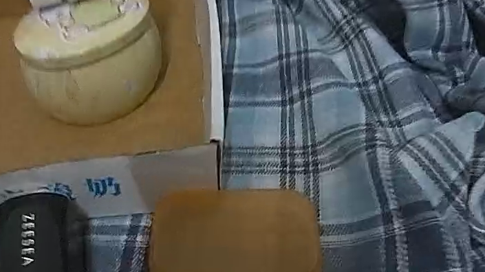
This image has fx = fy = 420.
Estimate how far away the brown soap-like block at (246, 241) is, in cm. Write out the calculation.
Real size ≈ 5.9 cm
Opposite edges: (148, 246), (319, 239)
Size in the image = √((319 − 148)² + (246 − 239)²) = 171 px
Distance = focal length × real size / size in the image = 420 × 5.9 / 171 = 14.5 cm
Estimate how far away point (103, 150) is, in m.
0.190
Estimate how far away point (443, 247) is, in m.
0.138
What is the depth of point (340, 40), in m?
0.226
